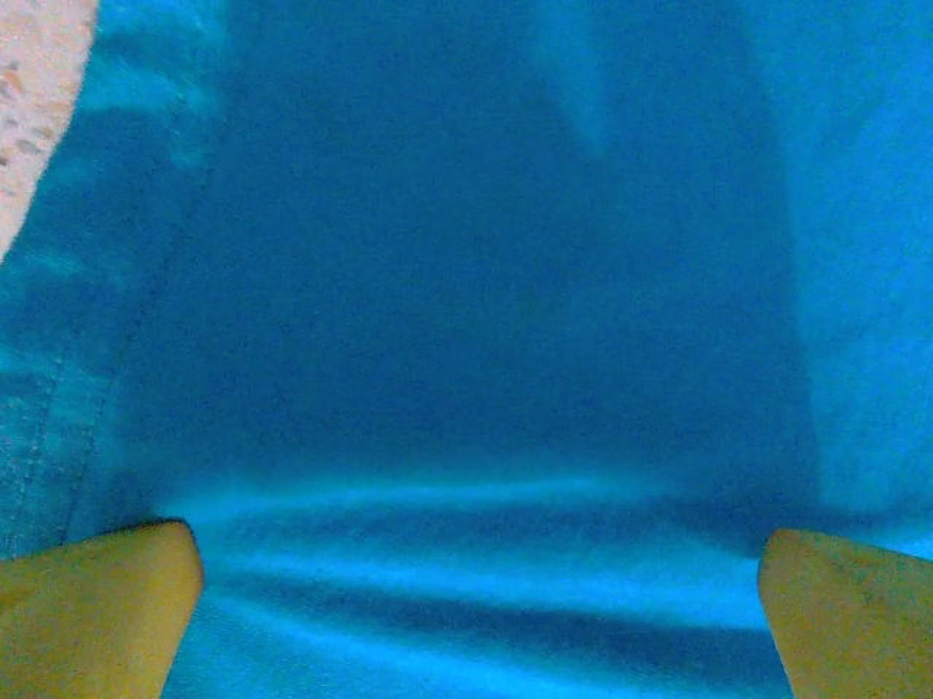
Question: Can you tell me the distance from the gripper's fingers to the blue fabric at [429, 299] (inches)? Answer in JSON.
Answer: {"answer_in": 1.7}

